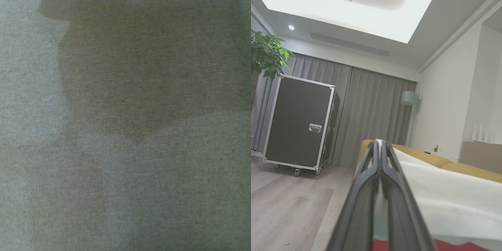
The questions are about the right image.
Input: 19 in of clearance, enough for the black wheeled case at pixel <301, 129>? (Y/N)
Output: N
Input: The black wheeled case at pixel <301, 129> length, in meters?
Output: Approx. 1.164 m
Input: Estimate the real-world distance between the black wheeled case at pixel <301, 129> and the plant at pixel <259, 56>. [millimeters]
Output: Approx. 1298 mm
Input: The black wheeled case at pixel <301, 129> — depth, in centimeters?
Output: Approx. 222.4 cm
